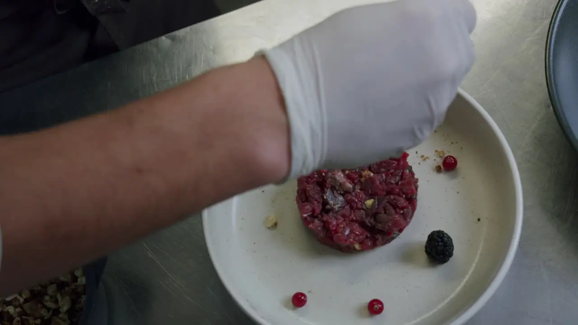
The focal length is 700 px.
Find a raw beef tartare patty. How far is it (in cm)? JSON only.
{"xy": [358, 203], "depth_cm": 51.9}
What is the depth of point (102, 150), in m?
0.370
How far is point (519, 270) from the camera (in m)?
0.536
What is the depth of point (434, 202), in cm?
54.7
